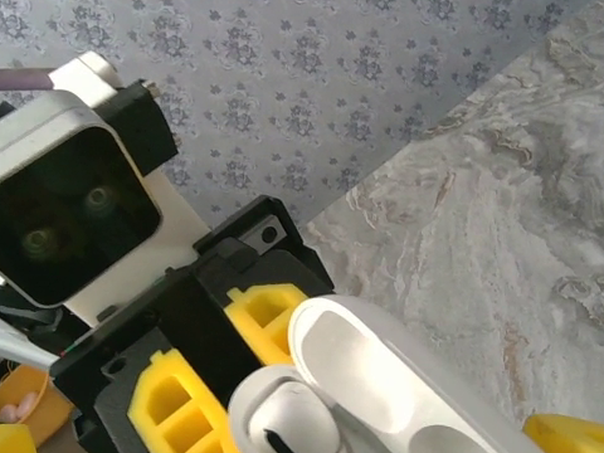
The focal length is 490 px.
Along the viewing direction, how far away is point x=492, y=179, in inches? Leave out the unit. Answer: 21.5
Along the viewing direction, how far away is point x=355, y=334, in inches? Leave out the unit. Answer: 3.7
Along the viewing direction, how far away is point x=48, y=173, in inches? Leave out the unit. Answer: 4.4
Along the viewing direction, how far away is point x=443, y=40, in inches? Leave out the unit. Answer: 26.9
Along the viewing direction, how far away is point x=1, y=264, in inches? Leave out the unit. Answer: 4.5
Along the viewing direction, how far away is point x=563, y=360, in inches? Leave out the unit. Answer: 15.3
